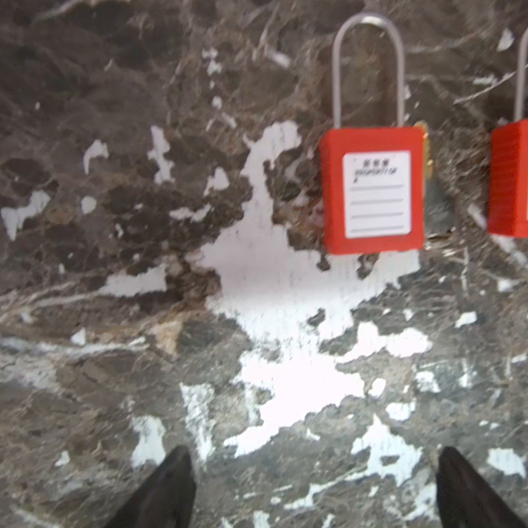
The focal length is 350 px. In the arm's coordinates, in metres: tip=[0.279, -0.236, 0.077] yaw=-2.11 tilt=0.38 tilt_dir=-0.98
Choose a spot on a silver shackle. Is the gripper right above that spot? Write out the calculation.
Silver shackle: pixel (365, 18)
Where the gripper would land: (282, 363)
Error right in the picture ≈ 0.032 m
Error up in the picture ≈ 0.133 m
Picture right, in the arm's axes = (cos(yaw), sin(yaw)) = (cos(-2.11), sin(-2.11)) = (-0.513, -0.858)
Picture up, in the arm's axes = (-sin(yaw), cos(yaw)) = (0.858, -0.513)
Move = error right · picture right + error up · picture up = 0.032 · (-0.513, -0.858) + 0.133 · (0.858, -0.513) = (0.098, -0.096) m
Target = tip + move = (0.279, -0.236) + (0.098, -0.096) = (0.377, -0.332) m
Length of the move = √(0.098² + (-0.096)²) = 0.137 m
Lined up (within 0.02 m)? 0.137 ≥ 0.02, so no
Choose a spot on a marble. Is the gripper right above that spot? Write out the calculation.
Marble: pixel (89, 300)
Where the gripper would land: (282, 363)
Error right in the picture ≈ -0.079 m
Error up in the picture ≈ 0.031 m
Picture right, in the arm's axes = (cos(yaw), sin(yaw)) = (cos(-2.11), sin(-2.11)) = (-0.513, -0.858)
Picture up, in the arm's axes = (-sin(yaw), cos(yaw)) = (0.858, -0.513)
Move = error right · picture right + error up · picture up = -0.079 · (-0.513, -0.858) + 0.031 · (0.858, -0.513) = (0.067, 0.052) m
Target = tip + move = (0.279, -0.236) + (0.067, 0.052) = (0.346, -0.184) m
Length of the move = √(0.067² + 0.052²) = 0.085 m
Lined up (within 0.02 m)? 0.085 ≥ 0.02, so no
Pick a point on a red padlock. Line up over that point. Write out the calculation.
Red padlock: pixel (372, 160)
Where the gripper would land: (282, 363)
Error right in the picture ≈ 0.033 m
Error up in the picture ≈ 0.083 m
Picture right, in the arm's axes = (cos(yaw), sin(yaw)) = (cos(-2.11), sin(-2.11)) = (-0.513, -0.858)
Picture up, in the arm's axes = (-sin(yaw), cos(yaw)) = (0.858, -0.513)
Move = error right · picture right + error up · picture up = 0.033 · (-0.513, -0.858) + 0.083 · (0.858, -0.513) = (0.054, -0.071) m
Target = tip + move = (0.279, -0.236) + (0.054, -0.071) = (0.333, -0.307) m
Length of the move = √(0.054² + (-0.071)²) = 0.089 m
Lined up before the move (within 0.02 m)? 0.089 ≥ 0.02, so no
